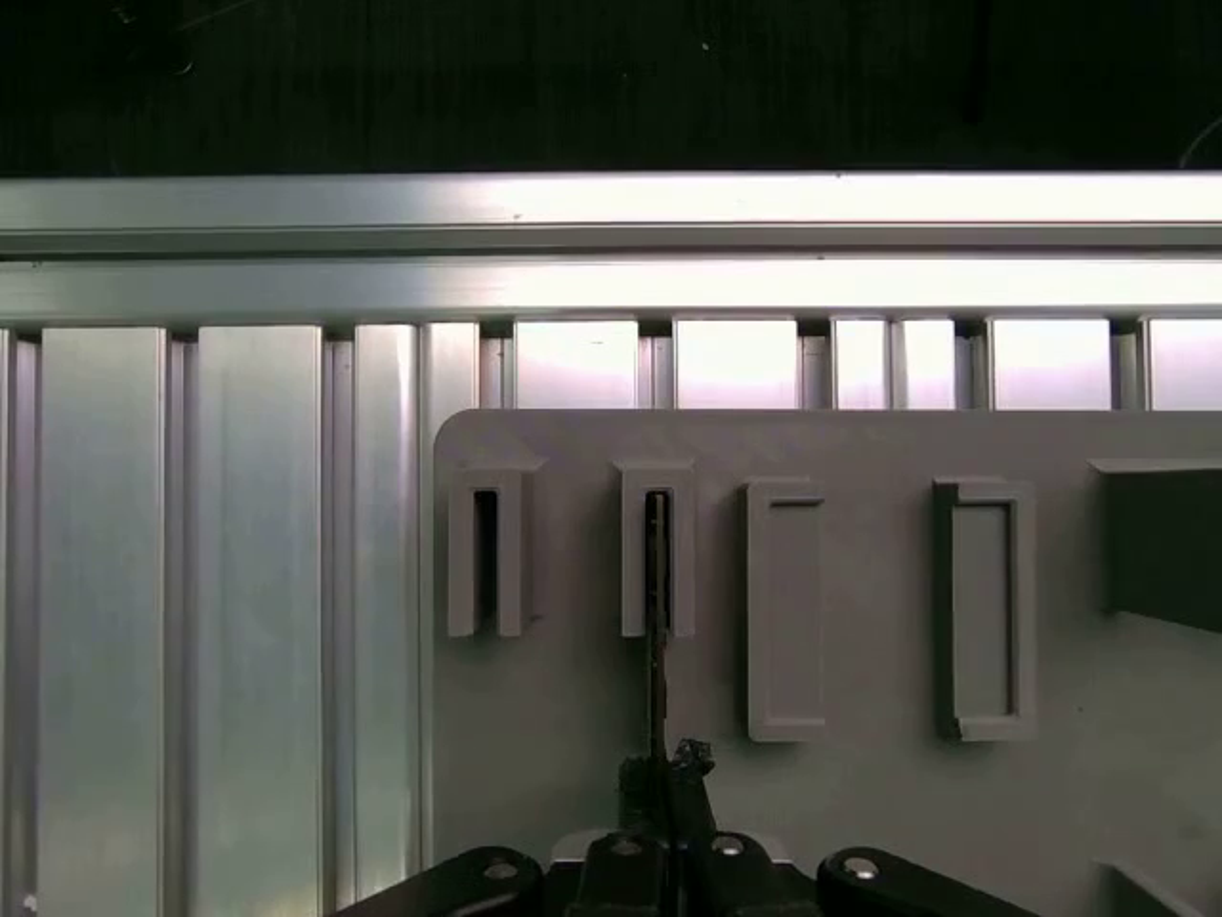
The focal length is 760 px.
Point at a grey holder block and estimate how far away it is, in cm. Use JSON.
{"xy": [982, 516], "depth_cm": 17.3}
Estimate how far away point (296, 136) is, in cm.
100.0
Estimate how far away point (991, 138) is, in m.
1.020
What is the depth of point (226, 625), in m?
0.186
